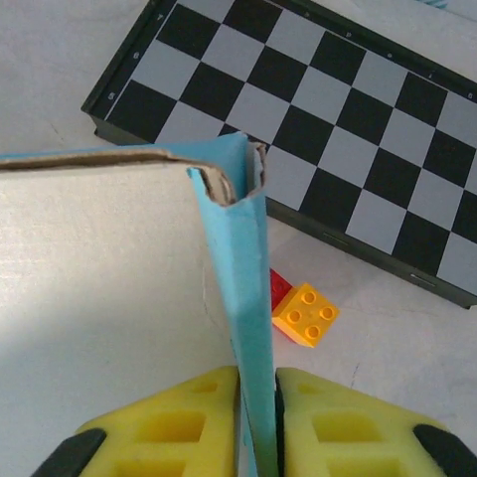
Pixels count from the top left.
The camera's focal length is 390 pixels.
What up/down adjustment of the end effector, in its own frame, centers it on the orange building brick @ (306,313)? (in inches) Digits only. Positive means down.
3.5
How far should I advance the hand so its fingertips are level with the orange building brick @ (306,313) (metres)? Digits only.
0.146
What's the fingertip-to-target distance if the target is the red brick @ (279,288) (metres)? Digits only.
0.209
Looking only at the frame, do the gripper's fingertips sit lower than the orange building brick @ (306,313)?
yes
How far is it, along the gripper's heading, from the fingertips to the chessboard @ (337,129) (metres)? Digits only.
0.254
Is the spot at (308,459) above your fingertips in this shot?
no
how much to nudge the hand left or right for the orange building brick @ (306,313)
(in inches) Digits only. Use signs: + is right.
1.4
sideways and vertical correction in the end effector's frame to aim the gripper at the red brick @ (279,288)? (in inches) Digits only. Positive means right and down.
[0.7, 3.7]
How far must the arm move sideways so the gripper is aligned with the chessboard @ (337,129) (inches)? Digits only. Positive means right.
2.6
